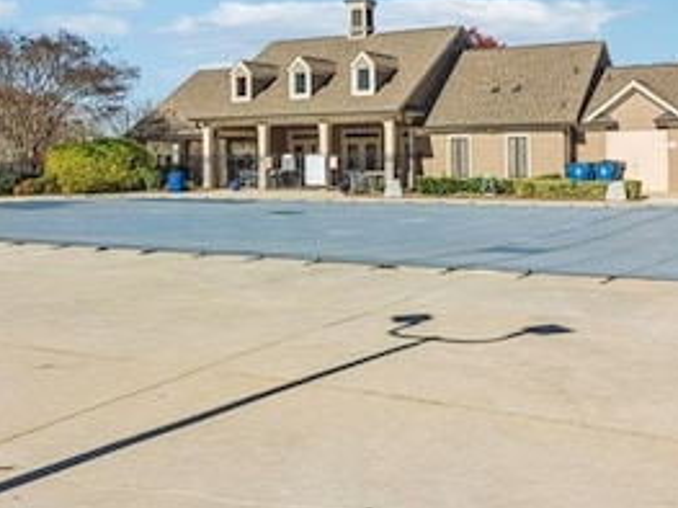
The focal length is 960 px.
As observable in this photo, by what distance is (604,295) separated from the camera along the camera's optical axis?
11376mm

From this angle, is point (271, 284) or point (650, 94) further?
point (650, 94)

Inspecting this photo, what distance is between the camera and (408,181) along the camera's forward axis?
1591 inches

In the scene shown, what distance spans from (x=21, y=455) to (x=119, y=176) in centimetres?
3653

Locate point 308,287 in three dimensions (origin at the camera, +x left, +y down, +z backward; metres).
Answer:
(0.40, 0.40, -12.02)

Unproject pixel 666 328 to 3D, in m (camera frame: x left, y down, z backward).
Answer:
(-3.03, 0.67, -9.27)

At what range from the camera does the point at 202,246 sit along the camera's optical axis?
17.3 metres

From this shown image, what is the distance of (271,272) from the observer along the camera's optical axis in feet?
44.6

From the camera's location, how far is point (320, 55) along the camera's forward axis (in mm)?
45002

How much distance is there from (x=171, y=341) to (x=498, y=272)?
238 inches

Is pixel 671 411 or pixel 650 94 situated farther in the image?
pixel 650 94

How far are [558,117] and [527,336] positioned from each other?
30.6 m

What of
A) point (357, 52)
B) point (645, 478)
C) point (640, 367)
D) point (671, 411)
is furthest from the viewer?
point (357, 52)

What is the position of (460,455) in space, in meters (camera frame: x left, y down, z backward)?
(-0.65, 1.09, -5.45)

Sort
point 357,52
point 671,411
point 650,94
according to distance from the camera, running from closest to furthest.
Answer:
point 671,411, point 650,94, point 357,52

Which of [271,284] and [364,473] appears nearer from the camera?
[364,473]

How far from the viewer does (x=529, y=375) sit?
7.33 meters

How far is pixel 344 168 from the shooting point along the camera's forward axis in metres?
42.1

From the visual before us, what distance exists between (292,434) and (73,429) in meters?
1.35

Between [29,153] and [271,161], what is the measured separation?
11.7 meters

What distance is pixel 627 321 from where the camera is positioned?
31.7 feet

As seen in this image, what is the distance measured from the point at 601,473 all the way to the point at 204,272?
9.18 metres

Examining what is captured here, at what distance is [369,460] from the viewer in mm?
5384
